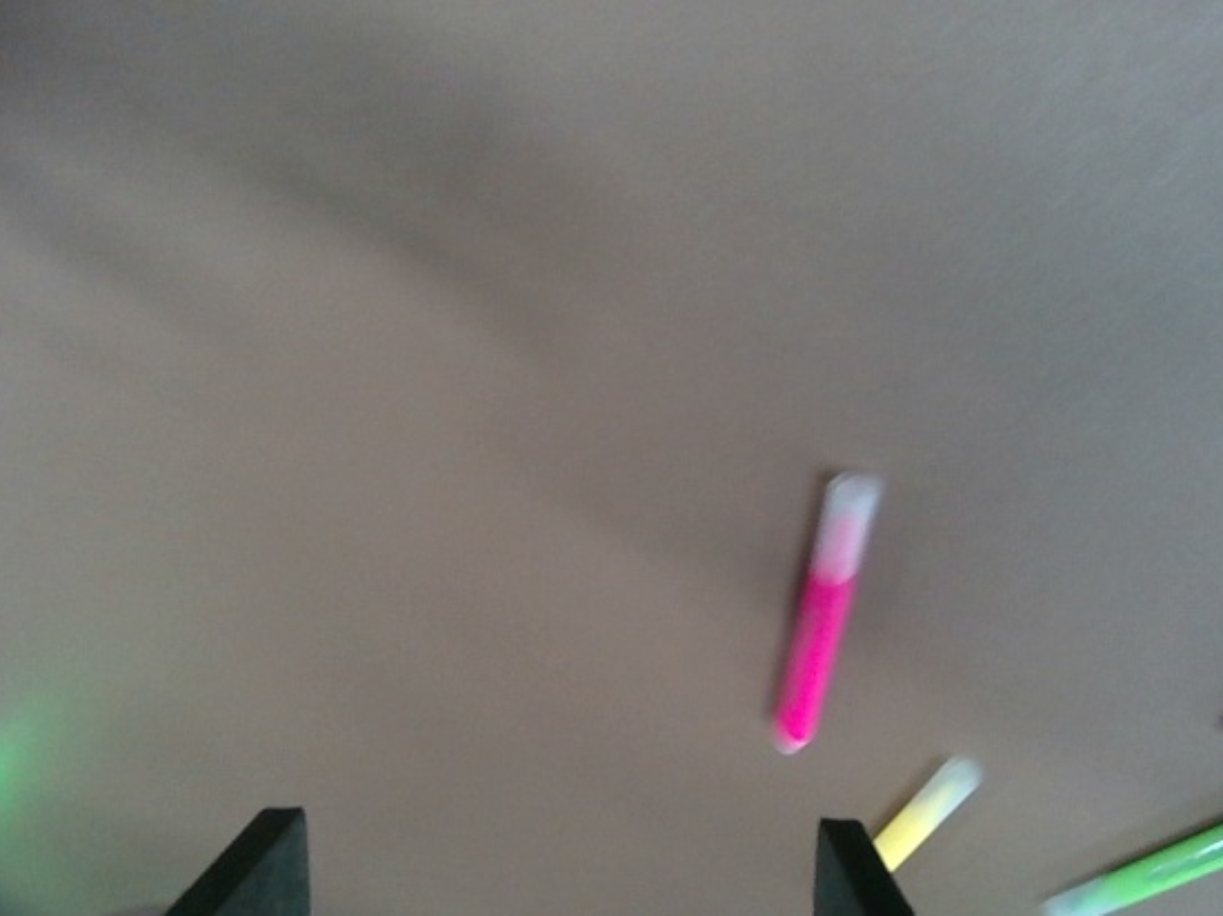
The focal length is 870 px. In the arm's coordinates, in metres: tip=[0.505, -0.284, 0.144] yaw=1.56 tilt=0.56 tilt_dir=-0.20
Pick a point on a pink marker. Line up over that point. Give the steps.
Pink marker: at (823, 612)
Where the gripper would land: (634, 459)
Offset right in the picture: about 0.069 m
Offset up in the picture: about -0.056 m
Picture right, in the arm's axes = (cos(yaw), sin(yaw)) = (cos(1.56), sin(1.56)) = (0.011, 1.000)
Picture up, in the arm's axes = (-sin(yaw), cos(yaw)) = (-1.000, 0.011)
Move = offset right * picture right + offset up * picture up = 0.069 * (0.011, 1.000) + (-0.056) * (-1.000, 0.011) = (0.057, 0.068) m
Target = tip + move = (0.505, -0.284) + (0.057, 0.068) = (0.562, -0.216) m
Distance to move = sqrt(0.057^2 + 0.068^2) = 0.089 m
Lined up already (within 0.02 m)? 0.089 >= 0.02, so no
